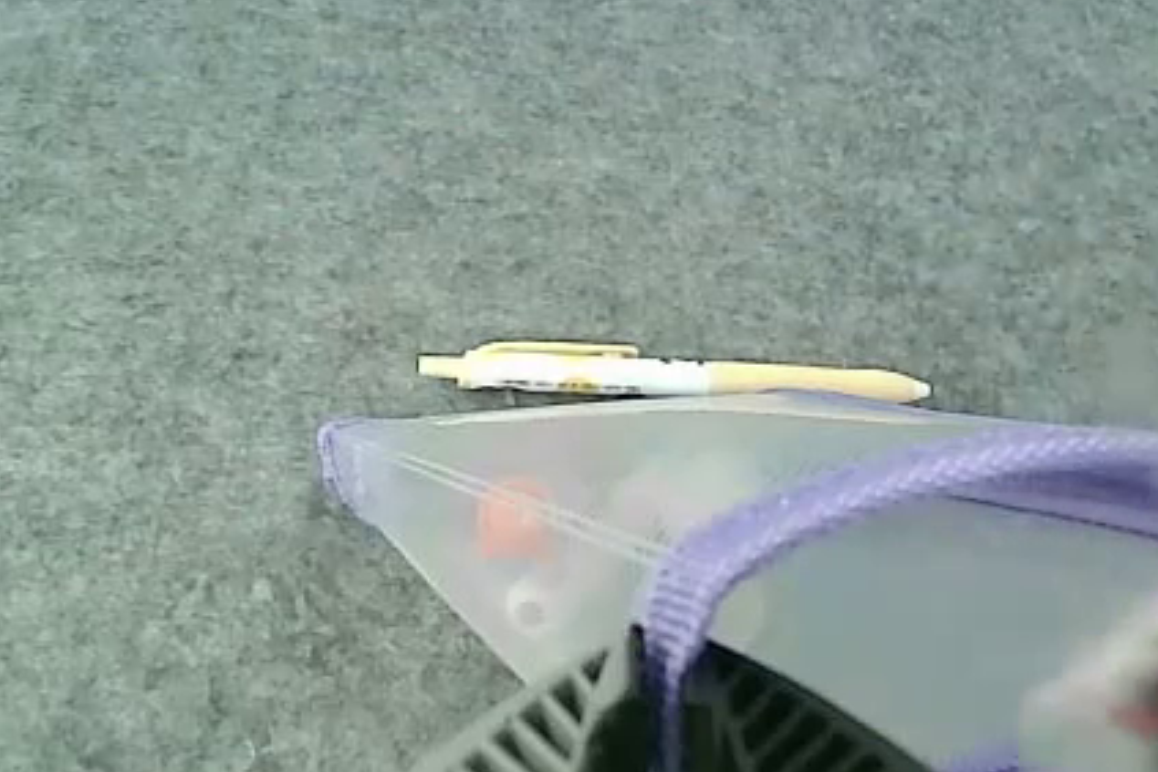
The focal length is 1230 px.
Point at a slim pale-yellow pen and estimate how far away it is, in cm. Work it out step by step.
Pixel: (674, 373)
Edge pixels: (417, 362), (926, 381)
Apparent size = √((926 − 417)² + (381 − 362)²) = 509 px
True size ≈ 14.7 cm
Distance = focal length × true size ÷ apparent size = 1230 × 14.7 ÷ 509 = 35.5 cm
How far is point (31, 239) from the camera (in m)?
0.32
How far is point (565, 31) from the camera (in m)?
0.39
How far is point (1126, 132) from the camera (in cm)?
44.0
